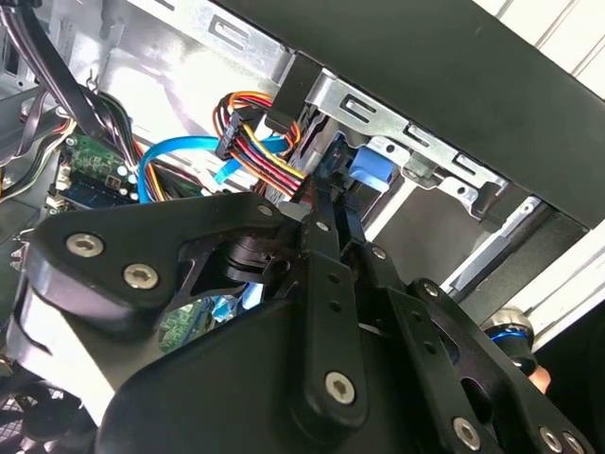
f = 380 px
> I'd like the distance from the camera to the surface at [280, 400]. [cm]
6.3 centimetres
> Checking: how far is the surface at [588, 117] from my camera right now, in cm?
12.1 centimetres
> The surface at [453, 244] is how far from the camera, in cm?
18.6 centimetres
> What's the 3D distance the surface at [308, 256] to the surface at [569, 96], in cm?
9.9 centimetres
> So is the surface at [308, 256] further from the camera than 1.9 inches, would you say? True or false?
True
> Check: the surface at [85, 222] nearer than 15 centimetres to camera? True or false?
True
